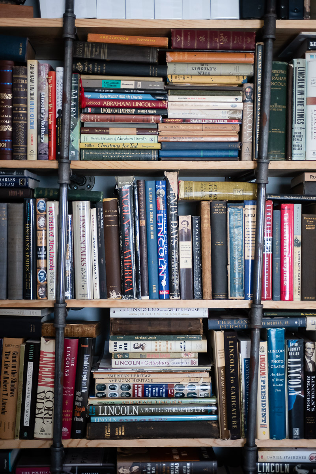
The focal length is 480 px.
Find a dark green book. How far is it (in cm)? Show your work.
Pixel: (278, 112)
Endpoints: (276, 158), (280, 62)
Apparent size = sqrt((280 - 276)**2 + (158 - 62)**2) = 96 px
True size ~ 22.9 cm
Distance from the camera = focal length * true size / apparent size = 480 * 22.9 / 96 = 114.5 cm
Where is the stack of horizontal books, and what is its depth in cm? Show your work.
Pixel: (120, 96)
Endpoints: (119, 37), (122, 159)
Apparent size = sqrt((122 - 119)**2 + (159 - 37)**2) = 122 px
True size ~ 28.8 cm
Distance from the camera = focal length * true size / apparent size = 480 * 28.8 / 122 = 113.3 cm
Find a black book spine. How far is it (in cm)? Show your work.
Pixel: (152, 433)
Endpoints: (86, 431), (218, 429)
Apparent size = sqrt((218 - 86)**2 + (431 - 429)**2) = 132 px
True size ~ 30.8 cm
Distance from the camera = focal length * true size / apparent size = 480 * 30.8 / 132 = 112.0 cm
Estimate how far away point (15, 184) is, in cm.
111.6
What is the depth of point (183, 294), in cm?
112.9
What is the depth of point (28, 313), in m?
1.136
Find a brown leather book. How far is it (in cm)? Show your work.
Pixel: (112, 248)
Endpoints: (109, 197), (114, 299)
Apparent size = sqrt((114 - 109)**2 + (299 - 197)**2) = 102 px
True size ~ 24.1 cm
Distance from the camera = focal length * true size / apparent size = 480 * 24.1 / 102 = 113.4 cm
